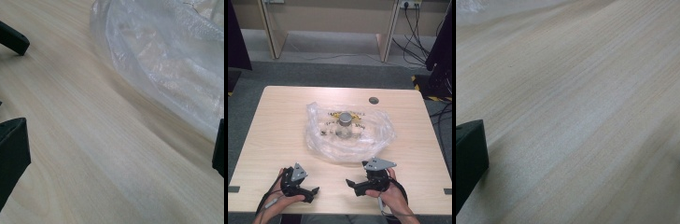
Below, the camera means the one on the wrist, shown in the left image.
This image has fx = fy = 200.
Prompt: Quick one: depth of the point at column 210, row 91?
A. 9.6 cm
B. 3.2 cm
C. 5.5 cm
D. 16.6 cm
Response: D

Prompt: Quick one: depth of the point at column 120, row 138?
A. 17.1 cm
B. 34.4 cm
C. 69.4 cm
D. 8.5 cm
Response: A

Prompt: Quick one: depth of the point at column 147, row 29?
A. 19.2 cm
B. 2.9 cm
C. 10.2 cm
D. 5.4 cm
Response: A

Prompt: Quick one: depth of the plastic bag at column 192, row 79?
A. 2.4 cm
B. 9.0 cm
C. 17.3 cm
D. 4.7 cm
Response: C

